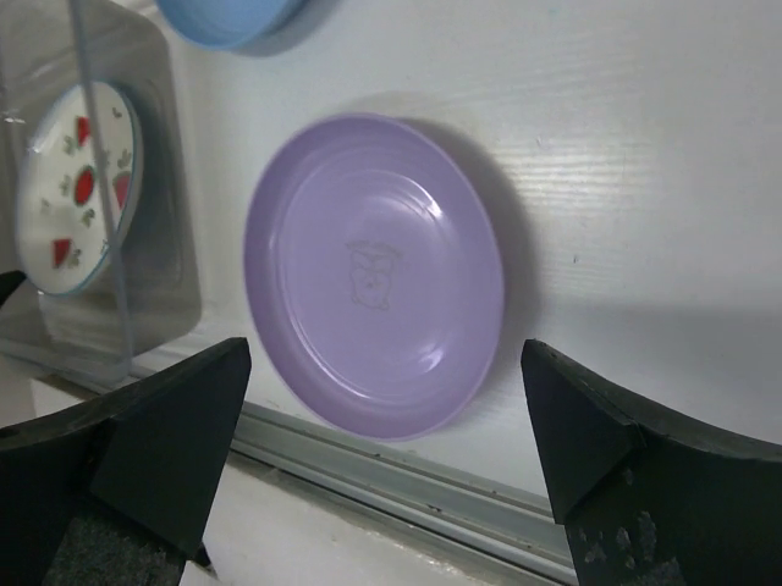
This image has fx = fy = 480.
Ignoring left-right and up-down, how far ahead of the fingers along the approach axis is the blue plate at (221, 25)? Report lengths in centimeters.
28.6
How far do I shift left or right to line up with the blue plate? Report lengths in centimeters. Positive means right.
-12.7
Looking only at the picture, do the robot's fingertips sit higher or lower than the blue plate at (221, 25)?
lower
